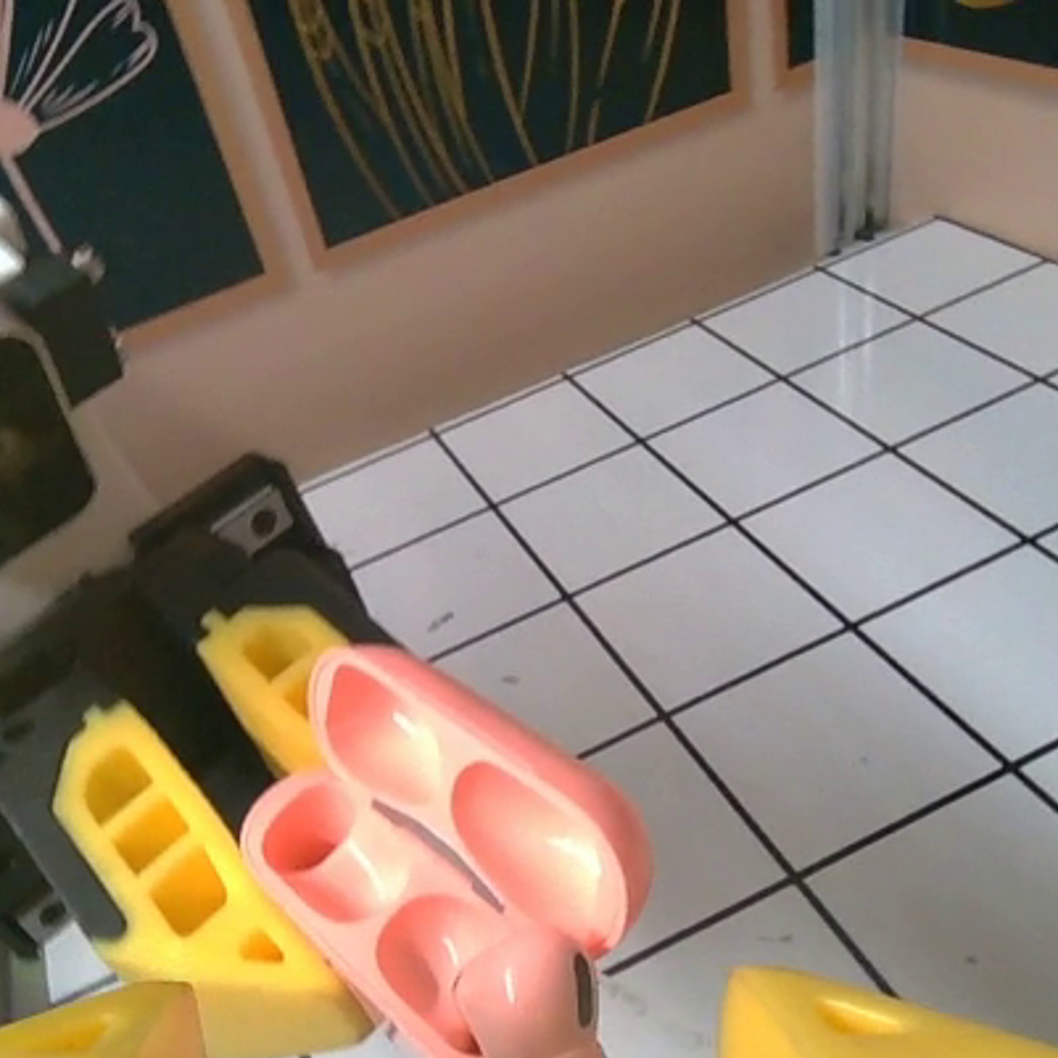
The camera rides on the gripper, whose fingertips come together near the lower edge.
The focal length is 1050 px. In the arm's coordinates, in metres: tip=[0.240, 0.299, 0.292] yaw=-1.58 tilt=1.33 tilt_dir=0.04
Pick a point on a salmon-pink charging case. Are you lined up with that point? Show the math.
Salmon-pink charging case: at (434, 845)
Going straight down, the gripper lands: below the picture
Offset right in the picture ≈ -0.007 m
Offset up in the picture ≈ 0.040 m
Picture right, in the arm's axes = (cos(yaw), sin(yaw)) = (cos(-1.58), sin(-1.58)) = (-0.009, -1.000)
Picture up, in the arm's axes = (-sin(yaw), cos(yaw)) = (1.000, -0.009)
Move = offset right × picture right + offset up × picture up = -0.007 × (-0.009, -1.000) + 0.040 × (1.000, -0.009) = (0.040, 0.007) m
Target = tip + move = (0.240, 0.299) + (0.040, 0.007) = (0.280, 0.306) m
Distance to move = √(0.040² + 0.007²) = 0.041 m
Lined up (within 0.02 m)? 0.041 ≥ 0.02, so no
